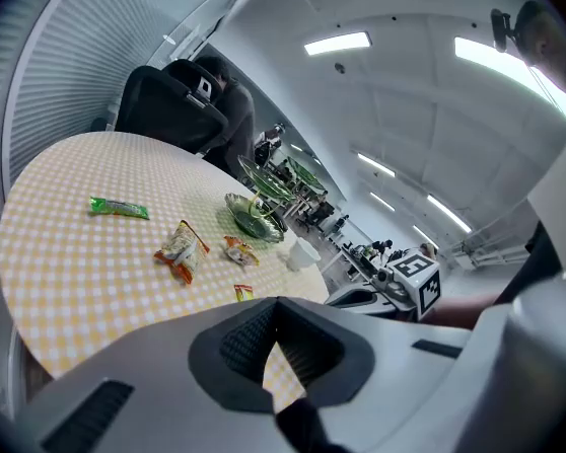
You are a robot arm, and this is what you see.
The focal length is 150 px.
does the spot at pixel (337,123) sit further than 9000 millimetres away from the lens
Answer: No
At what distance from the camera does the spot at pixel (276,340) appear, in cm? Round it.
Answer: 10
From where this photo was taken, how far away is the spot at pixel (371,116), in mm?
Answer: 2923
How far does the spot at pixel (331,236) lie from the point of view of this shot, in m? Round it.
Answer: 5.51
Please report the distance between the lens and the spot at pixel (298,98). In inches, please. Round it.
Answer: 122
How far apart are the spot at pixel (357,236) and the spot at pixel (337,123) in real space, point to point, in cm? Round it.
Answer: 386
